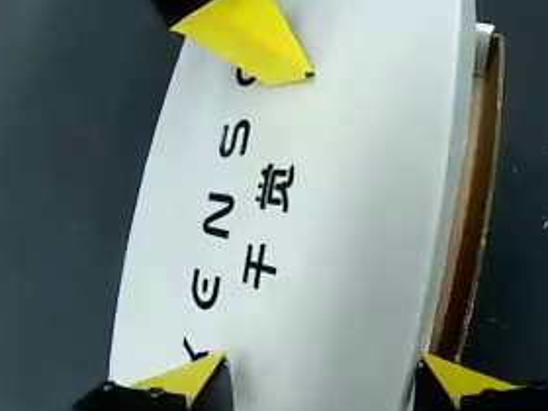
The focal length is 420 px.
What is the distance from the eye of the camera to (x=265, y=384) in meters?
0.110

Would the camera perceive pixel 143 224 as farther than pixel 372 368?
Yes

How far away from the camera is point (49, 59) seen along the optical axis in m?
0.289

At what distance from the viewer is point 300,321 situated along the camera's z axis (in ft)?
0.350

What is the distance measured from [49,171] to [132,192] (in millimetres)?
87

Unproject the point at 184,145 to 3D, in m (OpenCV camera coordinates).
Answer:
(-0.036, -0.024, 0.162)

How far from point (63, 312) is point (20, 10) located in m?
0.307

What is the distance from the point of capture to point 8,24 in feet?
1.108

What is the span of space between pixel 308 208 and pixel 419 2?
69 millimetres

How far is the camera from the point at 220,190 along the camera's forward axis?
0.142 metres

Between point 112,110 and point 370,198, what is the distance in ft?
0.670

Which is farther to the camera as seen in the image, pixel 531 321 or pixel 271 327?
pixel 531 321

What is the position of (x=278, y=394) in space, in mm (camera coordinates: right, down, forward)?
(0, 53, 107)

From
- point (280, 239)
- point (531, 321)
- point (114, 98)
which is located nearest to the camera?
point (280, 239)

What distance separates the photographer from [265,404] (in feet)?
0.358

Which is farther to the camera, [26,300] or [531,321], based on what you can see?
[26,300]

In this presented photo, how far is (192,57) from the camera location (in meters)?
0.172

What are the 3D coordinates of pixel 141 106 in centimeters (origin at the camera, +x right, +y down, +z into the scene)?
(-8.1, -6.0, 23.9)

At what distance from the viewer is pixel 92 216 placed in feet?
0.790

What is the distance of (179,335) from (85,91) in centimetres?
20.5

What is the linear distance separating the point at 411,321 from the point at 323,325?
23 mm

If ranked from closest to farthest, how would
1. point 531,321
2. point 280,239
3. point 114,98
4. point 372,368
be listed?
point 372,368, point 280,239, point 531,321, point 114,98

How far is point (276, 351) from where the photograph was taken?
11.0 cm
